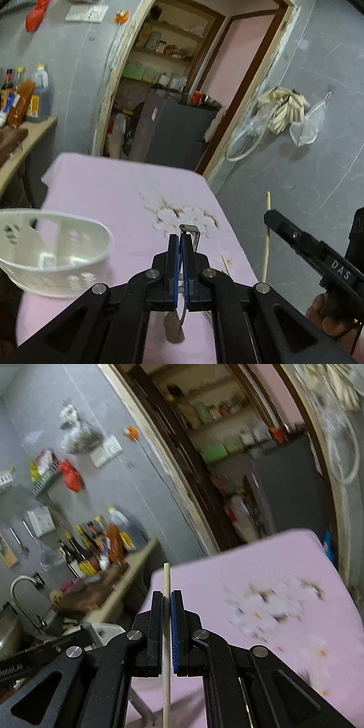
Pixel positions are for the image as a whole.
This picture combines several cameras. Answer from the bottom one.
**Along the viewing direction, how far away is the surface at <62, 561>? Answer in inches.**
37.6 in.

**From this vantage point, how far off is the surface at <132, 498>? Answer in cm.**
89.2 cm.

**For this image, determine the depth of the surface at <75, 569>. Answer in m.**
0.926 m.

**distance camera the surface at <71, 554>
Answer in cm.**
92.5 cm.

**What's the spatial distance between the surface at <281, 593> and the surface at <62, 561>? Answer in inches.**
42.3 in.

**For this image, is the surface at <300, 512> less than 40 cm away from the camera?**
No.

